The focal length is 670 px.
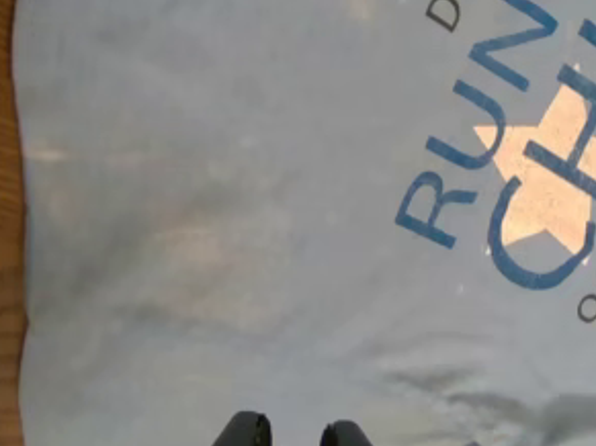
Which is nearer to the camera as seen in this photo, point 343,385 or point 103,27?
point 103,27

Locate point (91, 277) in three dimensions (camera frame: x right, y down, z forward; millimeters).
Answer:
(-76, 20, 244)

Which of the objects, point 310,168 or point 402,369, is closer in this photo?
point 310,168

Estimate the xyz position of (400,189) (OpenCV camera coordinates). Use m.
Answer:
(0.042, -0.014, 0.273)

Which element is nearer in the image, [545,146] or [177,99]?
[177,99]

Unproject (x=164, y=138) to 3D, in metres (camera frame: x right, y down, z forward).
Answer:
(-0.048, -0.031, 0.240)

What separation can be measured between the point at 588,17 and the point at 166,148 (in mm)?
185

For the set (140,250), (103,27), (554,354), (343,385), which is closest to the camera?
(103,27)

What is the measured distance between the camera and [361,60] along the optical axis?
25.4cm

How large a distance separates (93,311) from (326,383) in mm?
102

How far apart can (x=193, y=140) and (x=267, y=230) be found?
45mm

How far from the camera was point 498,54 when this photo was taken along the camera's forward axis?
10.67 inches

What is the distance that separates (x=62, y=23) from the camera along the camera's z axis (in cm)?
22.1

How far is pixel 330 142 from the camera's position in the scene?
25.9cm

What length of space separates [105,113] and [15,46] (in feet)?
0.118

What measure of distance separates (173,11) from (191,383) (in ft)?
0.467

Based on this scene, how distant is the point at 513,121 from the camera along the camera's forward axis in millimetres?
281

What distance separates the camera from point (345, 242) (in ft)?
0.889

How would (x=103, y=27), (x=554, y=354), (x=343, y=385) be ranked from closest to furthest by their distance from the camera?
1. (x=103, y=27)
2. (x=343, y=385)
3. (x=554, y=354)

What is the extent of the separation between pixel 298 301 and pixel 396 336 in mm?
49

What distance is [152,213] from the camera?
245mm

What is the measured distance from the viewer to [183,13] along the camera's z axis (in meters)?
0.231

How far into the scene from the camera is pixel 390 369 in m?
0.292
